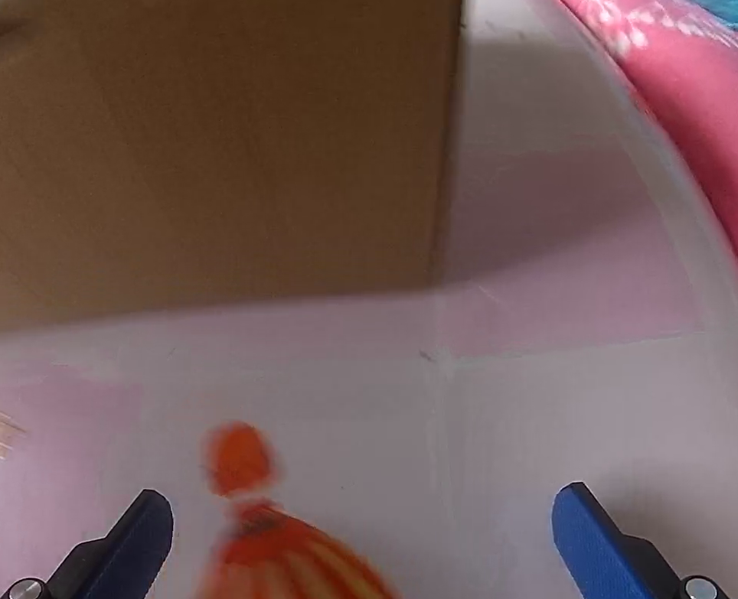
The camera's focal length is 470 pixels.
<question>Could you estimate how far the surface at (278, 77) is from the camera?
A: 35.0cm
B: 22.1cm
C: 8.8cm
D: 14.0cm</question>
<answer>C</answer>
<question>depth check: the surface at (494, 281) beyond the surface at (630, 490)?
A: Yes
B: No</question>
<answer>A</answer>
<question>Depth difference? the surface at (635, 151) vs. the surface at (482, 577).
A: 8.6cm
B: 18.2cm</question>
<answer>A</answer>
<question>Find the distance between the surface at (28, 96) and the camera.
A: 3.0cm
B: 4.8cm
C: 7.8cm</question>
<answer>C</answer>
